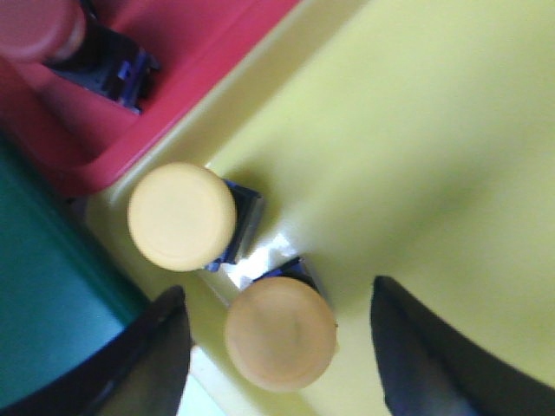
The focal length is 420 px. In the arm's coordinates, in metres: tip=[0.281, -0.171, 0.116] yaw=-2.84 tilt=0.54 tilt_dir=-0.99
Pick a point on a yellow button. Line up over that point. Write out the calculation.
Yellow button: pixel (281, 332)
Where the gripper would land: (293, 307)
Error right in the image: about -0.005 m
Error up in the image: about -0.008 m
Image right, in the arm's axes = (cos(yaw), sin(yaw)) = (cos(-2.84), sin(-2.84)) = (-0.955, -0.297)
Image up, in the arm's axes = (-sin(yaw), cos(yaw)) = (0.297, -0.955)
Move = error right * image right + error up * image up = -0.005 * (-0.955, -0.297) + (-0.008) * (0.297, -0.955) = (0.002, 0.009) m
Target = tip + move = (0.281, -0.171) + (0.002, 0.009) = (0.283, -0.162) m
Length of the move = sqrt(0.002^2 + 0.009^2) = 0.009 m
Lined up before moving (within 0.02 m)? 0.009 < 0.02, so yes
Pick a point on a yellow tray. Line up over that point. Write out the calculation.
Yellow tray: pixel (416, 147)
Where the gripper would land: (293, 307)
Error right in the image: about 0.054 m
Error up in the image: about 0.068 m
Image right, in the arm's axes = (cos(yaw), sin(yaw)) = (cos(-2.84), sin(-2.84)) = (-0.955, -0.297)
Image up, in the arm's axes = (-sin(yaw), cos(yaw)) = (0.297, -0.955)
Move = error right * image right + error up * image up = 0.054 * (-0.955, -0.297) + 0.068 * (0.297, -0.955) = (-0.031, -0.081) m
Target = tip + move = (0.281, -0.171) + (-0.031, -0.081) = (0.250, -0.252) m
Length of the move = sqrt((-0.031)^2 + (-0.081)^2) = 0.087 m
Lined up before moving (within 0.02 m)? 0.087 >= 0.02, so no
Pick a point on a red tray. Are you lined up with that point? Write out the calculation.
Red tray: pixel (204, 61)
Where the gripper would land: (293, 307)
Error right in the image: about -0.041 m
Error up in the image: about 0.106 m
Image right, in the arm's axes = (cos(yaw), sin(yaw)) = (cos(-2.84), sin(-2.84)) = (-0.955, -0.297)
Image up, in the arm's axes = (-sin(yaw), cos(yaw)) = (0.297, -0.955)
Move = error right * image right + error up * image up = -0.041 * (-0.955, -0.297) + 0.106 * (0.297, -0.955) = (0.071, -0.089) m
Target = tip + move = (0.281, -0.171) + (0.071, -0.089) = (0.352, -0.260) m
Length of the move = sqrt(0.071^2 + (-0.089)^2) = 0.114 m
Lined up (within 0.02 m)? 0.114 >= 0.02, so no
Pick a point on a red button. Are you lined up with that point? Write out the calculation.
Red button: pixel (34, 28)
Where the gripper would land: (293, 307)
Error right in the image: about -0.088 m
Error up in the image: about 0.101 m
Image right, in the arm's axes = (cos(yaw), sin(yaw)) = (cos(-2.84), sin(-2.84)) = (-0.955, -0.297)
Image up, in the arm's axes = (-sin(yaw), cos(yaw)) = (0.297, -0.955)
Move = error right * image right + error up * image up = -0.088 * (-0.955, -0.297) + 0.101 * (0.297, -0.955) = (0.114, -0.070) m
Target = tip + move = (0.281, -0.171) + (0.114, -0.070) = (0.395, -0.241) m
Length of the move = sqrt(0.114^2 + (-0.070)^2) = 0.134 m
Lined up (within 0.02 m)? 0.134 >= 0.02, so no
